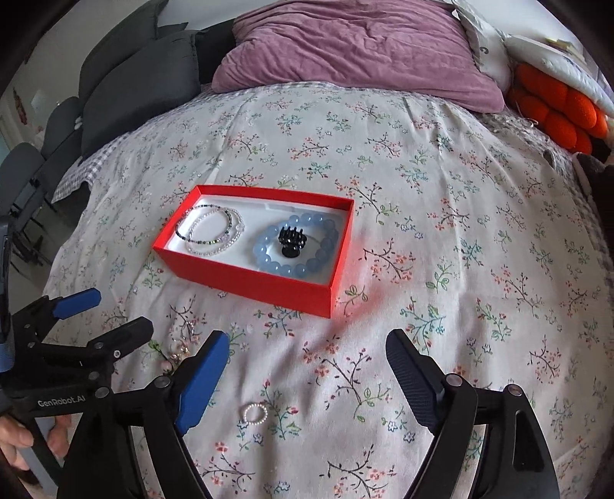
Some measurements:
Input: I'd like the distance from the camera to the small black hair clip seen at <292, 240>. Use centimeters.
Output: approximately 19.0 cm
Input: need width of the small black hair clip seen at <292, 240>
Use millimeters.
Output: approximately 22 mm
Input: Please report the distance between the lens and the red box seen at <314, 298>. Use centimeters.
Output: approximately 17.6 cm
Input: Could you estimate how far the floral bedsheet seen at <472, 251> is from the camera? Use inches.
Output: approximately 8.5 in
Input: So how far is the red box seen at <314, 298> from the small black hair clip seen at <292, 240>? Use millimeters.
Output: approximately 51 mm
